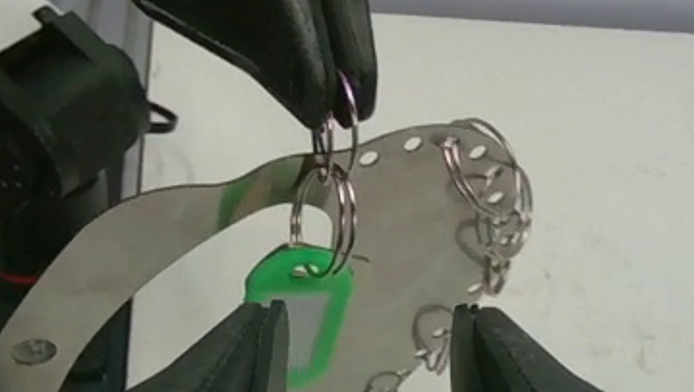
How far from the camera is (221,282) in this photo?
1.706 feet

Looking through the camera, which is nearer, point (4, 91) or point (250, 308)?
point (250, 308)

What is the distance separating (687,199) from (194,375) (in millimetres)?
597

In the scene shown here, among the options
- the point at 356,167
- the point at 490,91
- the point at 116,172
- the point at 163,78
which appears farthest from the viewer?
the point at 490,91

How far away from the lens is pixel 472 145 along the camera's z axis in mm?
172

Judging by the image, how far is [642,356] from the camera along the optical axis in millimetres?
525

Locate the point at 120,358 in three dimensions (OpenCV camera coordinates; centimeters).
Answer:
(-12.7, 9.2, 47.5)

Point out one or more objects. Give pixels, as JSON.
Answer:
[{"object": "keyring", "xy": [318, 284]}]

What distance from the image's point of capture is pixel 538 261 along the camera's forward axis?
569mm

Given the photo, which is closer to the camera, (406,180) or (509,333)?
(509,333)

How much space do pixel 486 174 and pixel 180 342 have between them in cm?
34.8

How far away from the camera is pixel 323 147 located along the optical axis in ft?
0.534

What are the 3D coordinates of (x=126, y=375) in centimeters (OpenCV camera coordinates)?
(-12.2, 10.0, 47.0)

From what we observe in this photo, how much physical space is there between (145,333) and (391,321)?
0.338 m

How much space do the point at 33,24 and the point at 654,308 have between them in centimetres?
41.7

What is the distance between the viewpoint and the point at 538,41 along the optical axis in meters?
0.748

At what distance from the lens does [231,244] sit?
54.3 centimetres

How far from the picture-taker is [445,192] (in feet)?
0.569
